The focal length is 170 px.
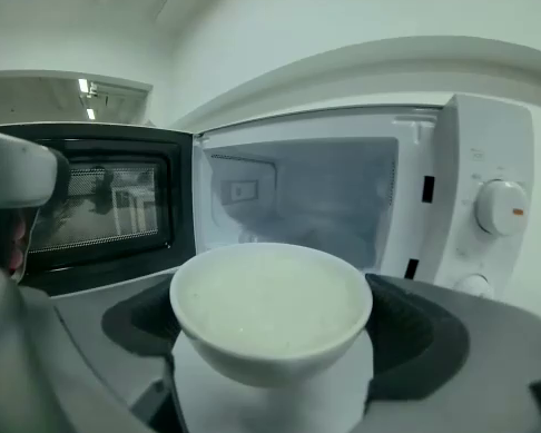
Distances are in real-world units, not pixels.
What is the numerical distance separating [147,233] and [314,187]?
0.385m

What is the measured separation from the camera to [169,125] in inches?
62.10

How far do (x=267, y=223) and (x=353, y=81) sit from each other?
739mm

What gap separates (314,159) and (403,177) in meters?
0.311

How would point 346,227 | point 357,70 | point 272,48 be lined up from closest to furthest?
1. point 346,227
2. point 357,70
3. point 272,48

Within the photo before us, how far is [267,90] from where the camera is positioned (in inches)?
33.75

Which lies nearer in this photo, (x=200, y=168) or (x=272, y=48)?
(x=200, y=168)

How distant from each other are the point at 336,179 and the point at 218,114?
1251 mm

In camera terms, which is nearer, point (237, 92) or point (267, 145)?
point (267, 145)

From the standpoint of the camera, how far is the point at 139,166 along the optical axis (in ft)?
0.679

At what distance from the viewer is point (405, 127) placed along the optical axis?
107 mm

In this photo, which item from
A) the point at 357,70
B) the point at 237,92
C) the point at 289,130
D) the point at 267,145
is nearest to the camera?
the point at 289,130

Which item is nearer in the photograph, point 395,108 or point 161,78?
point 395,108

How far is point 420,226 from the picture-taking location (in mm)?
119

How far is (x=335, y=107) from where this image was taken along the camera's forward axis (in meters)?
0.134

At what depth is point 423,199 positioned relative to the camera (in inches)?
4.46

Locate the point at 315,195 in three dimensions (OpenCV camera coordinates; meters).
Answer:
(0.121, -0.056, 0.437)

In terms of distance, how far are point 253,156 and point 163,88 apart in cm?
235.1

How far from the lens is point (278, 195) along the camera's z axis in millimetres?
481

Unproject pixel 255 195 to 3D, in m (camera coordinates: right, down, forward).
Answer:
(-0.040, -0.056, 0.441)

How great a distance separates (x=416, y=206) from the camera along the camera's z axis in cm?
11.8

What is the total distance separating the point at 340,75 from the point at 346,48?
164mm

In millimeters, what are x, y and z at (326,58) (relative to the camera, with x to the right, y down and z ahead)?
(241, -672, 516)
